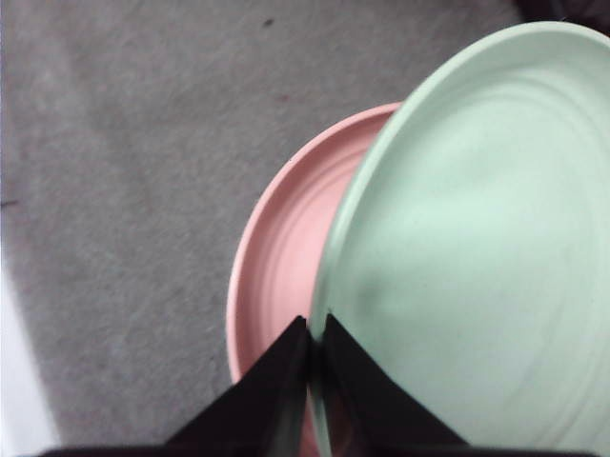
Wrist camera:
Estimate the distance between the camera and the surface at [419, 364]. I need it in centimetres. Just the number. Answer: 15.1
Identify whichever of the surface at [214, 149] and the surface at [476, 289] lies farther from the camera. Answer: surface at [214, 149]
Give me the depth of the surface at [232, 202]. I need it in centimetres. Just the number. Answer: 21.7
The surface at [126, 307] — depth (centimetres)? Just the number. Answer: 19.8
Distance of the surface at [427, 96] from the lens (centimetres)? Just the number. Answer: 11.0
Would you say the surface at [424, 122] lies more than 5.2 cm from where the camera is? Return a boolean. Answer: True
